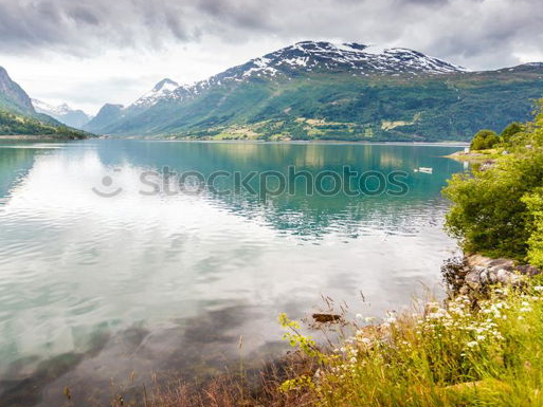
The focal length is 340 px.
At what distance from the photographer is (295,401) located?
12240 mm

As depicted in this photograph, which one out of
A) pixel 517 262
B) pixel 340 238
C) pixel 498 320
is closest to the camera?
pixel 498 320

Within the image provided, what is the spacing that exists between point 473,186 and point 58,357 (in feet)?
95.7

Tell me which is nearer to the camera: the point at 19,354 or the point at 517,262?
the point at 19,354

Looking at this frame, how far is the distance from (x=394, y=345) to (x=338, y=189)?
195 feet

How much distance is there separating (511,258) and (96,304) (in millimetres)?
27435

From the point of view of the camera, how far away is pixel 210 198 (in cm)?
5768

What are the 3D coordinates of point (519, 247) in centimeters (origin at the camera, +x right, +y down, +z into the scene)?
(1705, 300, 2486)

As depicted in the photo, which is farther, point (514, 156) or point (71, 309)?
point (514, 156)

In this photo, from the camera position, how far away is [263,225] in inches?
1632

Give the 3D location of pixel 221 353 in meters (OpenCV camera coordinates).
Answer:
(-2.44, 7.15, 16.51)

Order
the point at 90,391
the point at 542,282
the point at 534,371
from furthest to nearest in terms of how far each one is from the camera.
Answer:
the point at 542,282
the point at 90,391
the point at 534,371

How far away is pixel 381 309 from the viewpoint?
72.3 ft

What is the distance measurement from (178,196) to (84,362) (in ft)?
146

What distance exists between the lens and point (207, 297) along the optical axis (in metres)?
22.6

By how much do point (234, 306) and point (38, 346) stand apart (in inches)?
412

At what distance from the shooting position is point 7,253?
92.4ft

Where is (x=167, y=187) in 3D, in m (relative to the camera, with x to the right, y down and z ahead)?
(-21.05, -3.28, 66.94)

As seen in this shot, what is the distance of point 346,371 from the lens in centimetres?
975

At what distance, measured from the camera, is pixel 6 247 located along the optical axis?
2938 cm

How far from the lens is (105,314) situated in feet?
64.3

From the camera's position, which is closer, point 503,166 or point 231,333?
point 231,333

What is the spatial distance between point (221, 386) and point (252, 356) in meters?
2.66
